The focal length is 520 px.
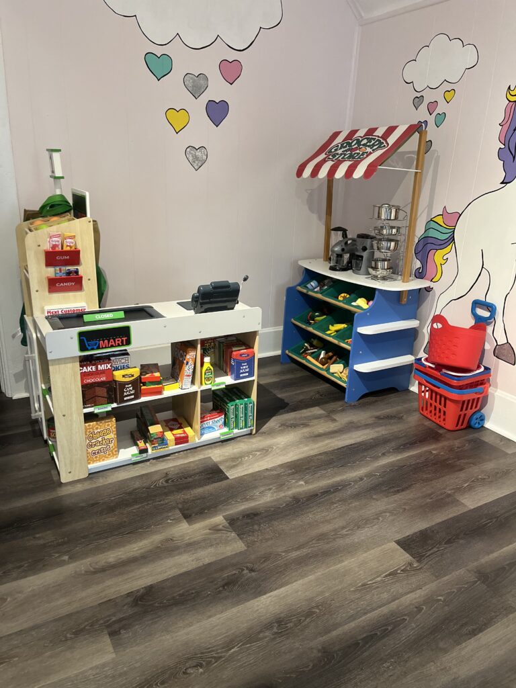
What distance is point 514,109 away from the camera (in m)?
2.85

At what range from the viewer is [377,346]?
3.44 m

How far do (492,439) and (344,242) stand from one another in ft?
5.23

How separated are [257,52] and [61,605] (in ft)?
11.2

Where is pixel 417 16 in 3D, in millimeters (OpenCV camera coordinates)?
(1033, -2120, 3369)

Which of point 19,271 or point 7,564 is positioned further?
point 19,271

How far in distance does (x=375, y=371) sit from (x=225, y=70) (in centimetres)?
223

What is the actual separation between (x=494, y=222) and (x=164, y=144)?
2.10 meters

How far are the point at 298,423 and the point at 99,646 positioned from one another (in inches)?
68.7

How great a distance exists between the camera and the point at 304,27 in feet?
12.0

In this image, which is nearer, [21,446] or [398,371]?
[21,446]

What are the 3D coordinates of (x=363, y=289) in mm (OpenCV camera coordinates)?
(737, -377, 3625)

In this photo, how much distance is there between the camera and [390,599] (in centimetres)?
191

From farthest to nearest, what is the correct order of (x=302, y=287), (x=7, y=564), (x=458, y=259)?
(x=302, y=287)
(x=458, y=259)
(x=7, y=564)

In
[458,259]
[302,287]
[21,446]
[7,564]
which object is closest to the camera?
[7,564]

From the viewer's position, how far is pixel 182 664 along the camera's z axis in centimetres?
164

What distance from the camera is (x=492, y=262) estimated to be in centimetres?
309

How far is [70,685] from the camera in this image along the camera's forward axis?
61.3 inches

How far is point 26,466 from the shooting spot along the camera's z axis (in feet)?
8.56

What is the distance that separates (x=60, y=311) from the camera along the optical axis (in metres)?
2.63

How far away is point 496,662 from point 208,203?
3.03 m

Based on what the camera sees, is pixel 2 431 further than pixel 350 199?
No

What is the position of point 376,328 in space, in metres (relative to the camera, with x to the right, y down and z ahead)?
(0.75, -0.10, 3.30)
